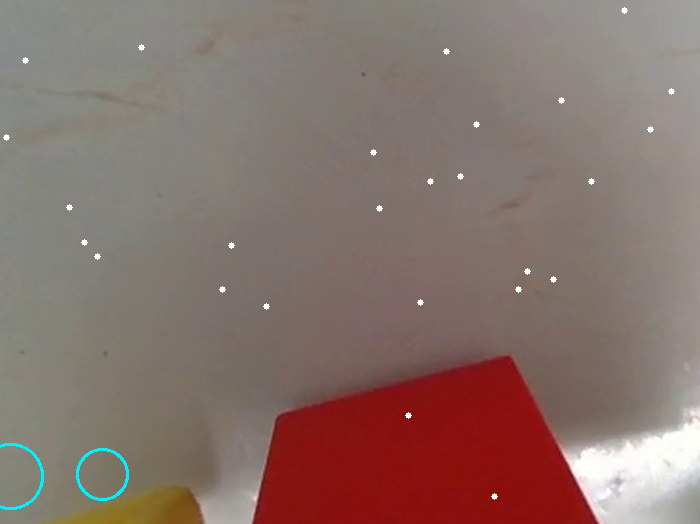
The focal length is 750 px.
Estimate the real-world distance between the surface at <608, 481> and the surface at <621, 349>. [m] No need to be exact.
0.02
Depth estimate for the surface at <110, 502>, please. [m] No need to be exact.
0.11
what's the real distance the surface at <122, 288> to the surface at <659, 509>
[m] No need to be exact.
0.08
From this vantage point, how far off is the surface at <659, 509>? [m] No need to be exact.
0.11
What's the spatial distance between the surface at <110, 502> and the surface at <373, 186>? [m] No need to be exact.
0.06
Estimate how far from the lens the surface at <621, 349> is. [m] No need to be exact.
0.10
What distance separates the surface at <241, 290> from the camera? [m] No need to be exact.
0.10
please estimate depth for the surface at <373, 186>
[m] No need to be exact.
0.10
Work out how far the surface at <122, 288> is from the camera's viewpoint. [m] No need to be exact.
0.10
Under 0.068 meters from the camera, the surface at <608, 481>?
No
